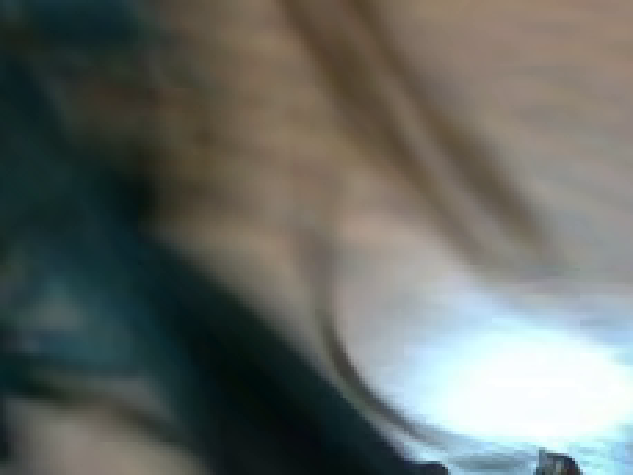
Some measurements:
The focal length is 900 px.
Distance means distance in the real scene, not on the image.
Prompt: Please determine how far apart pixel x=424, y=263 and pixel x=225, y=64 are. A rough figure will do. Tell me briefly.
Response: Roughly 3 in.

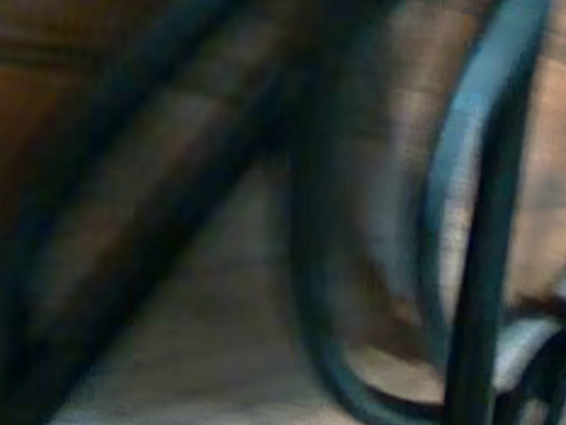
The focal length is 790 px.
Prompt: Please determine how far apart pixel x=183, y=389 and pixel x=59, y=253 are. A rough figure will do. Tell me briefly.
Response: Roughly 1 in.

